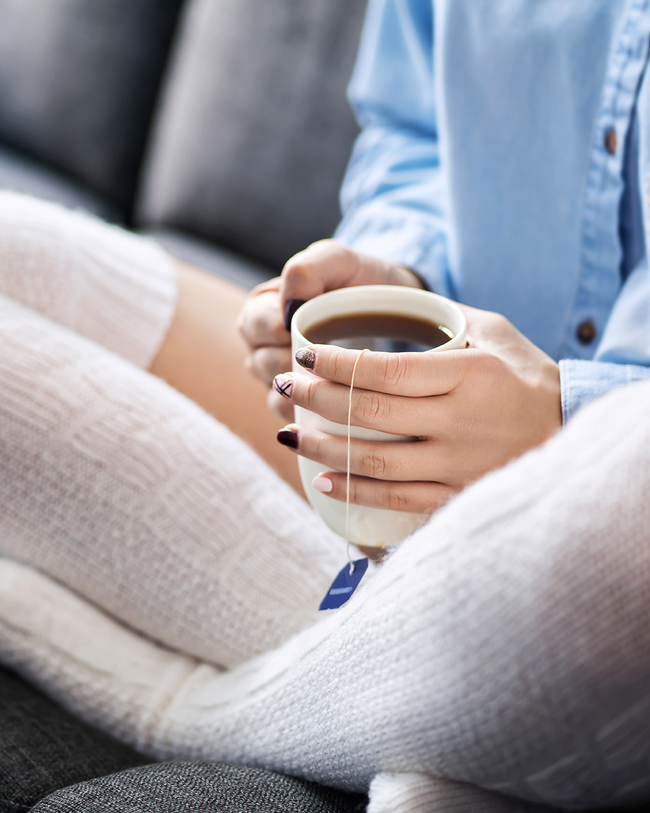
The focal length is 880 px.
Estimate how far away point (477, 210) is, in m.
0.630
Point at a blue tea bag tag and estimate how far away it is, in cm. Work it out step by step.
Position in the image: (345, 584)
Edges: (324, 609), (364, 559)
Apparent size = √((364 − 324)² + (609 − 559)²) = 64 px
Real size ≈ 3.2 cm
Depth = focal length × real size ÷ apparent size = 880 × 3.2 ÷ 64 = 44.0 cm
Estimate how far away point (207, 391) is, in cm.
62.1
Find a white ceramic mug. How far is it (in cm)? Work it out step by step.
Position in the image: (352, 305)
Edges: (352, 541), (381, 285)
Apparent size = √((381 − 352)² + (541 − 285)²) = 258 px
Real size ≈ 12.6 cm
Depth = focal length × real size ÷ apparent size = 880 × 12.6 ÷ 258 = 43.0 cm
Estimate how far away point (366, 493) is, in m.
0.409
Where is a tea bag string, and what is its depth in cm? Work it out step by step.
Position in the image: (348, 464)
Edges: (350, 573), (361, 350)
Apparent size = √((361 − 350)² + (573 − 350)²) = 223 px
Real size ≈ 10.6 cm
Depth = focal length × real size ÷ apparent size = 880 × 10.6 ÷ 223 = 41.8 cm
